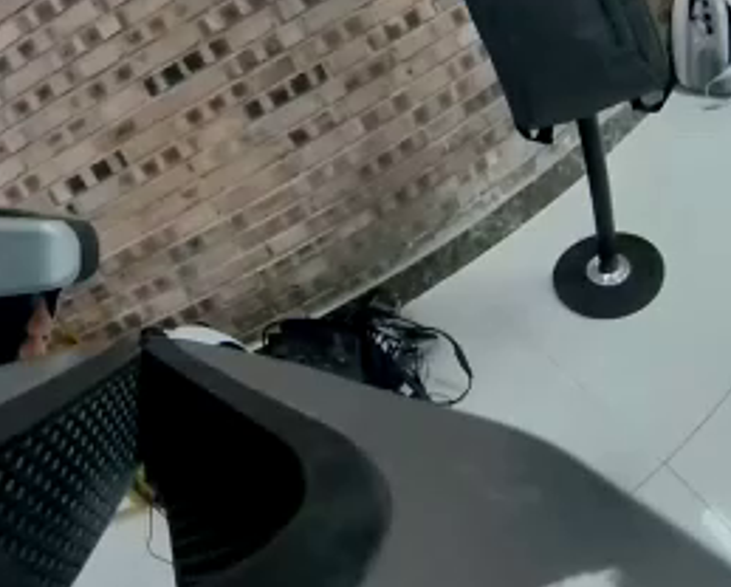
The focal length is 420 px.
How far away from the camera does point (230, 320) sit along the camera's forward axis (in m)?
1.24

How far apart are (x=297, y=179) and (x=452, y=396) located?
0.66 meters

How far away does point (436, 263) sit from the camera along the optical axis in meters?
1.43

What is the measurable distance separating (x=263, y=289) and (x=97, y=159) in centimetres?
59.2

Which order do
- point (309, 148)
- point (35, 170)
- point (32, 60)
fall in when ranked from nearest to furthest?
point (32, 60) < point (35, 170) < point (309, 148)

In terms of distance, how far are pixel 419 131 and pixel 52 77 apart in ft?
3.24

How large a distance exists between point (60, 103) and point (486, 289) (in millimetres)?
1278

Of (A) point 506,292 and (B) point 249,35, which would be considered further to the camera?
(A) point 506,292

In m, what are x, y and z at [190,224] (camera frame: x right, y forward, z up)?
(-0.436, 1.041, 0.163)

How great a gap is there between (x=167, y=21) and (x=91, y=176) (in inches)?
17.26

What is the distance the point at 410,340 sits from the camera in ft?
4.03

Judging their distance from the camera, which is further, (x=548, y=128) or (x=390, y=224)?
(x=390, y=224)

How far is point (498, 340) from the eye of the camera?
1.24m

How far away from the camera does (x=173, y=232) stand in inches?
40.69

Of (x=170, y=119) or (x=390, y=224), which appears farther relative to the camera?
(x=390, y=224)

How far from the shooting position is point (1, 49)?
23.84 inches

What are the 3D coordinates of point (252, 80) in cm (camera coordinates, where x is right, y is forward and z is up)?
(-24.0, 92.4, 50.1)

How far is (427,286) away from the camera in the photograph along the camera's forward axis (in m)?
1.46

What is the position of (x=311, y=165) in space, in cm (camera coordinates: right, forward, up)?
(-12.5, 110.3, 32.6)

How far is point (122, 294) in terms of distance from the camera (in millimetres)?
1067

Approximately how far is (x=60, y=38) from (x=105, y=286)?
0.68m

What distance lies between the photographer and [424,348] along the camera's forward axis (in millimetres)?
1251

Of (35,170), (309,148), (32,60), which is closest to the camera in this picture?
(32,60)
